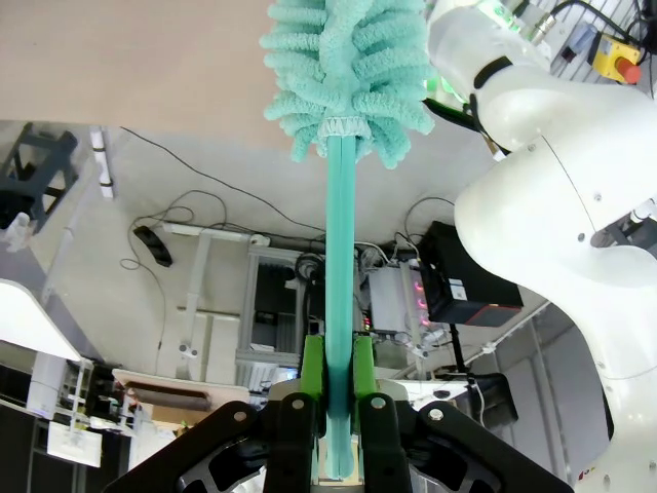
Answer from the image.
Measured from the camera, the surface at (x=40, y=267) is seven feet away.
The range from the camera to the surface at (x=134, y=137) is five feet.
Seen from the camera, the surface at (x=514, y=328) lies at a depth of eleven feet.
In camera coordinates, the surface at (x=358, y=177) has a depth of six feet.
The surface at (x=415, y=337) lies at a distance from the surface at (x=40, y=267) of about nine feet.
